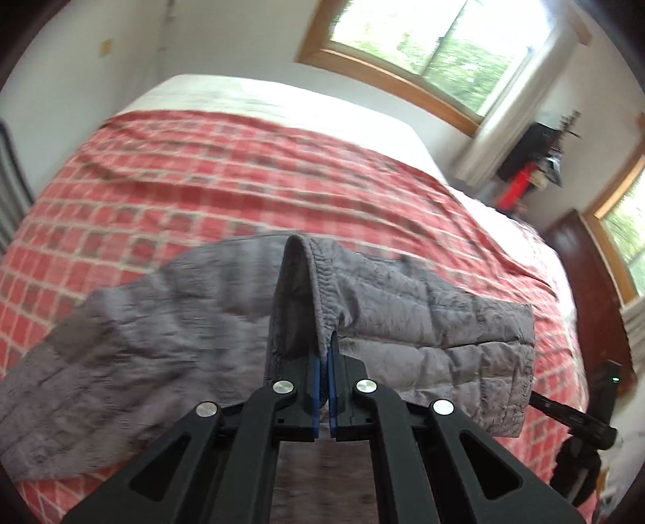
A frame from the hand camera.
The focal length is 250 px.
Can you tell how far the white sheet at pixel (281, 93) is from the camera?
approx. 64.5 cm
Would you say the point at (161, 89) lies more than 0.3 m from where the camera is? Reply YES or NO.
YES
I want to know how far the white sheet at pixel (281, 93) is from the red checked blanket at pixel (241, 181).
approx. 52.5 cm
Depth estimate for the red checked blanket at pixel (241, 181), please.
approx. 36.3 cm
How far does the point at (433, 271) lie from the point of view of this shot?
approx. 39.2 cm
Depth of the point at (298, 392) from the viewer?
approx. 7.8 cm
